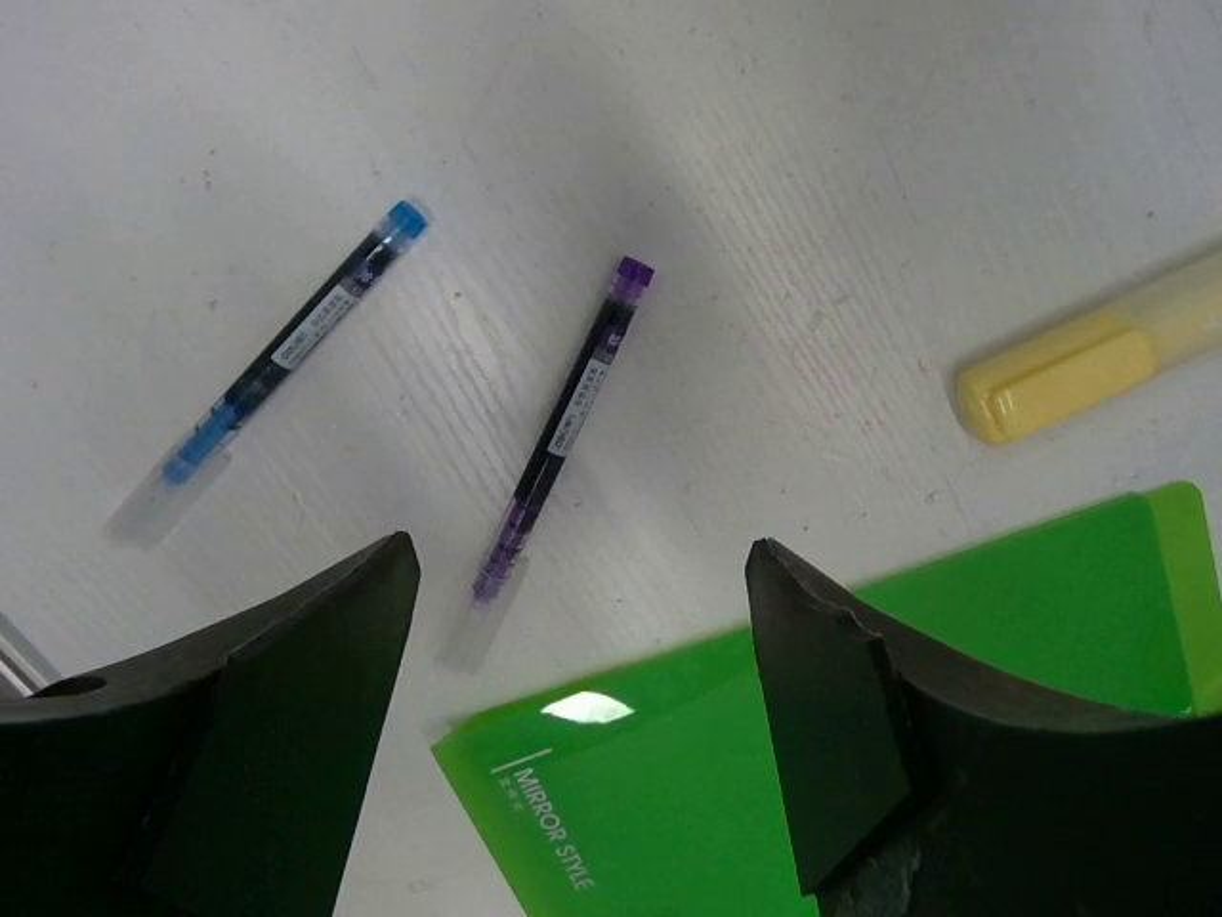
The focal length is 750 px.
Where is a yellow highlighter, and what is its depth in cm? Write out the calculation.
Location: (1089, 352)
Opposite edges: (1081, 314), (1119, 394)
Apparent size = √((1119 - 1081)² + (394 - 314)²) = 89 px
Real size ≈ 2.3 cm
Depth = focal length · real size / apparent size = 750 · 2.3 / 89 = 19.4 cm
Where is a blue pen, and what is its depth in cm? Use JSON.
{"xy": [285, 352], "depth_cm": 21.0}
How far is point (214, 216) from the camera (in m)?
0.207
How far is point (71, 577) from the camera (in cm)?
24.7
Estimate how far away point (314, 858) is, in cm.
9.9
